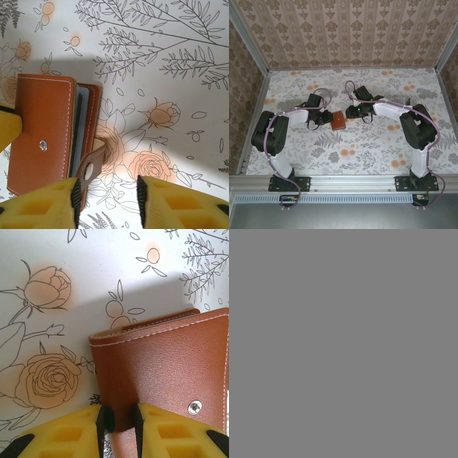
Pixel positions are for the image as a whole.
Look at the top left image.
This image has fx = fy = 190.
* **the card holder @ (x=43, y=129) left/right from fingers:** Left: 4.8 cm.
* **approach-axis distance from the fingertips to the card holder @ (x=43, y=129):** 5.1 cm.
